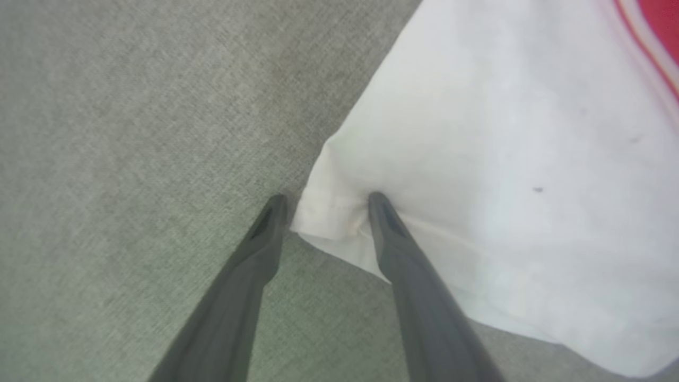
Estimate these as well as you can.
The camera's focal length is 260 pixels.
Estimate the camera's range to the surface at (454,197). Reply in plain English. I'd say 11.2cm.
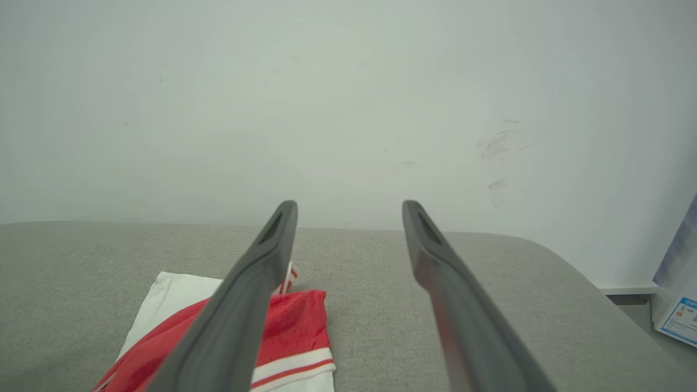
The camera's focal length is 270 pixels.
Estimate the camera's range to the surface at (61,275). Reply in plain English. I'd say 32.5cm.
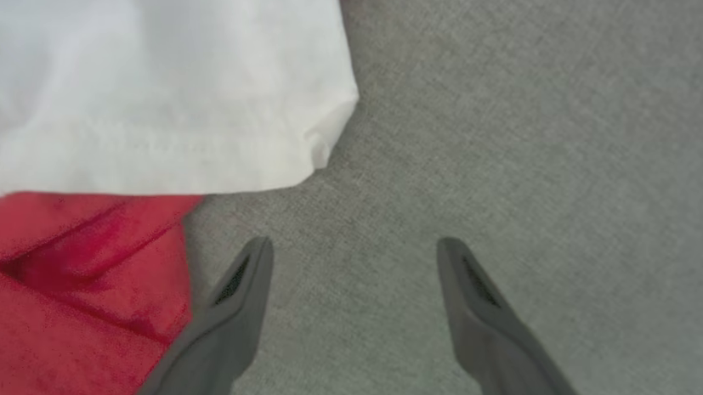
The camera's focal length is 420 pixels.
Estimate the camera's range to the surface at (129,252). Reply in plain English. I'd say 12.1cm.
